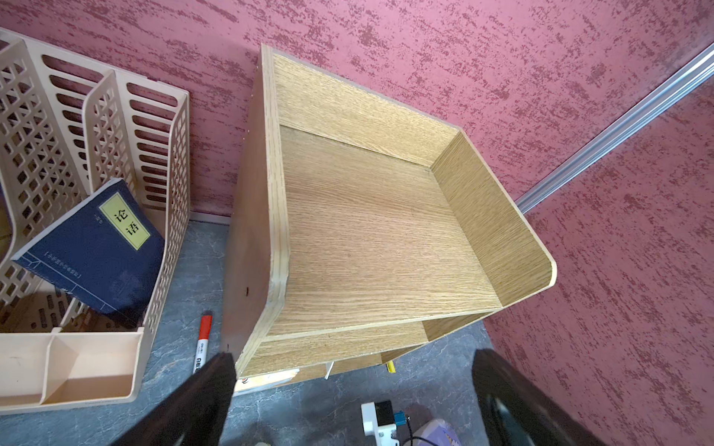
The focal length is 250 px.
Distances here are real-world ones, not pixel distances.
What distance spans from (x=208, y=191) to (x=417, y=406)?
626 millimetres

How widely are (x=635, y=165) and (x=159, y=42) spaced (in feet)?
3.10

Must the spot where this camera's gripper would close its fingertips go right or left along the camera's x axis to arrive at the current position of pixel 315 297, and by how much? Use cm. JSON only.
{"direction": "left", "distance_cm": 3.4}

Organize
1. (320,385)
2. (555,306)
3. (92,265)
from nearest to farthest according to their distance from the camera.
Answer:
(92,265) → (320,385) → (555,306)

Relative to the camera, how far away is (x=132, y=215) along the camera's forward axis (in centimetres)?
37.7

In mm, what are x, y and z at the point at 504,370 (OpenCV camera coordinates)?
(48, 44, 79)

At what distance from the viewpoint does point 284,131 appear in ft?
1.07

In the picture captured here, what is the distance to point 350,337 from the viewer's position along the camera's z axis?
37.2 centimetres

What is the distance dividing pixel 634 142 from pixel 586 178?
0.357 ft

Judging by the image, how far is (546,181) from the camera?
2.334 feet

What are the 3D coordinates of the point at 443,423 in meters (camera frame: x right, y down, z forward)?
(0.186, 0.391, 0.517)

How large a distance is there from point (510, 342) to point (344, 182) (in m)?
0.76

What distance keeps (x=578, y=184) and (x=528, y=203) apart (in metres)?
0.12

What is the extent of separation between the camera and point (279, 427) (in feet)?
1.35

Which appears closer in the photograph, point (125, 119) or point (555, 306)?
point (125, 119)

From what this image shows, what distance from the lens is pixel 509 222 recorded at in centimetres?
33.3

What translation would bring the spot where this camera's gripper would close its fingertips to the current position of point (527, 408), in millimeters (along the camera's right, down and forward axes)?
(46, -3, -28)

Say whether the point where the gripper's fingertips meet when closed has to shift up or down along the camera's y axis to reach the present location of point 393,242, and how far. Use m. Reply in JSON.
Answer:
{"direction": "up", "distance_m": 0.027}

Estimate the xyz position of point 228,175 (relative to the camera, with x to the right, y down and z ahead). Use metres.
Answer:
(-0.262, -0.088, 0.522)

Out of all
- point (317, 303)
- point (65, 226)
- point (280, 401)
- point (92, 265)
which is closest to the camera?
point (317, 303)

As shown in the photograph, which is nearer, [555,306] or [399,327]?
[399,327]

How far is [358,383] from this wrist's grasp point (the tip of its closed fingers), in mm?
488

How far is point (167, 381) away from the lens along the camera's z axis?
384 millimetres

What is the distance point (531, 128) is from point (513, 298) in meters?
0.42

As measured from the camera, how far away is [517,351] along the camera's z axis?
73.9 cm

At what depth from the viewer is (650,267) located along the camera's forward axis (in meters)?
0.54

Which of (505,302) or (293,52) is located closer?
(505,302)
